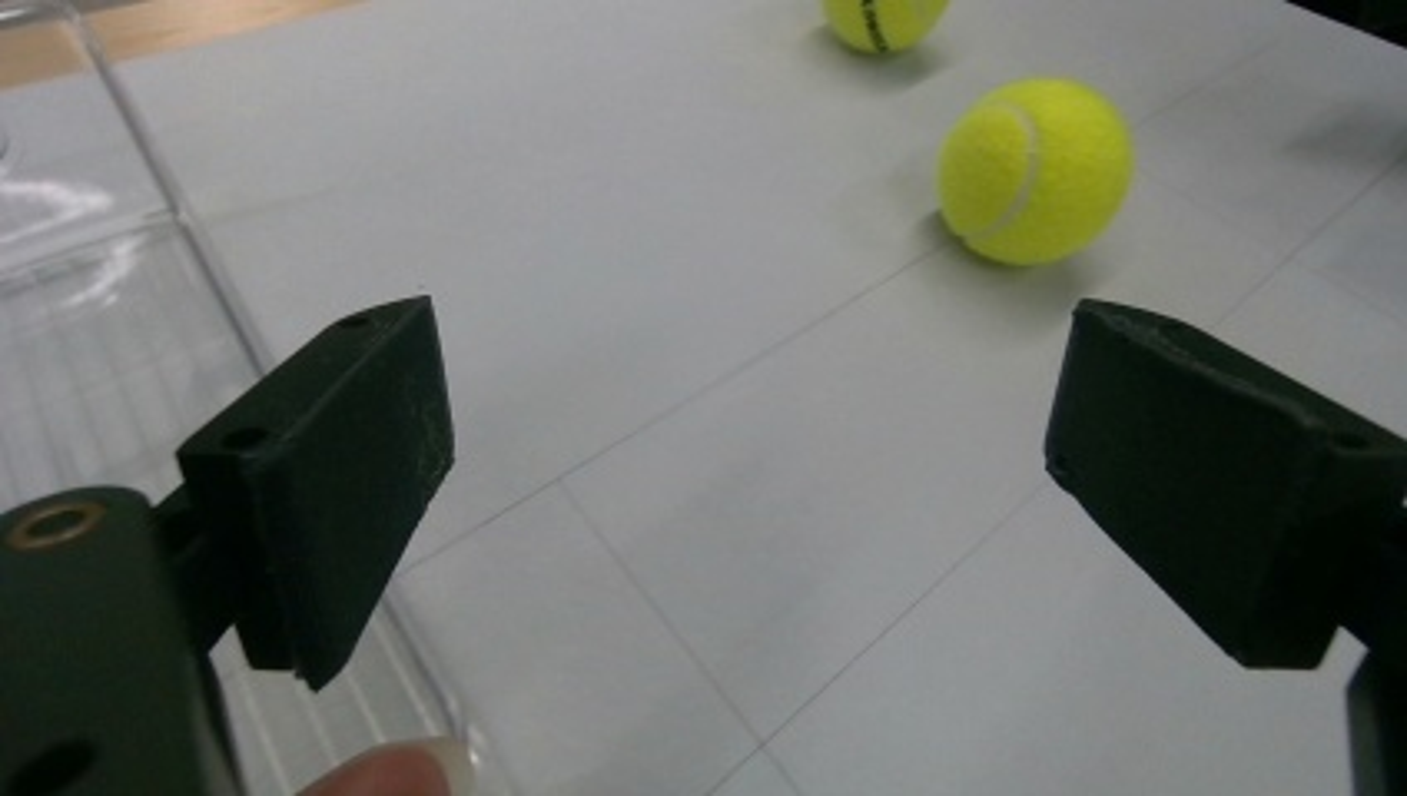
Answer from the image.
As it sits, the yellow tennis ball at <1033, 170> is 2.5 inches tall.
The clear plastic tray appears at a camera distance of 9.2 inches.
